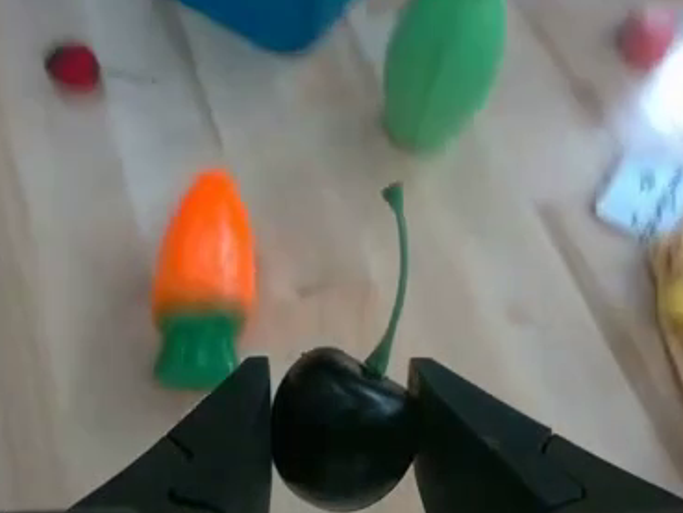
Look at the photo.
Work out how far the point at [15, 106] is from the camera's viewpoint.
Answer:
11 in
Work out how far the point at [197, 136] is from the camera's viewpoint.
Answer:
11 in
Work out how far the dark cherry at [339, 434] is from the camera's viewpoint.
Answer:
4 in
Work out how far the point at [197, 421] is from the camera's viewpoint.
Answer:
3 in
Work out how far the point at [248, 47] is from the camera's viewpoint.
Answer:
12 in
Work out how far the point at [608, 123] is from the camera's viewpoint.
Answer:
13 in
